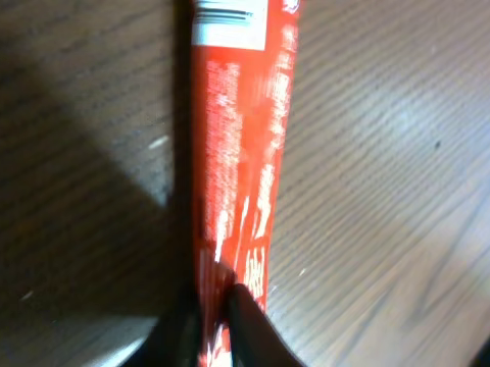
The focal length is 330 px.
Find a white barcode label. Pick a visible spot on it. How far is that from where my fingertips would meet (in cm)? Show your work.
Where the fingertips would meet: at (204, 301), depth ~ 9.5 cm
White barcode label: at (229, 19), depth ~ 7.0 cm
Ahead = object depth - fingertip depth = 7.0 - 9.5 = -2.5 cm
Right of the fingertips ~ 0.5 cm
Down from the fingertips ~ -6.9 cm
Total distance = sqrt(ahead**2 + right**2 + down**2) = sqrt((-2.5)**2 + 0.5**2 + (-6.9)**2) = 7.4 cm
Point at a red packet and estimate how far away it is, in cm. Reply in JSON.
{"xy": [244, 40], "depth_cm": 7.2}
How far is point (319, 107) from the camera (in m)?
0.103
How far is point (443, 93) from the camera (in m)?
0.141
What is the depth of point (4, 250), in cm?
6.6
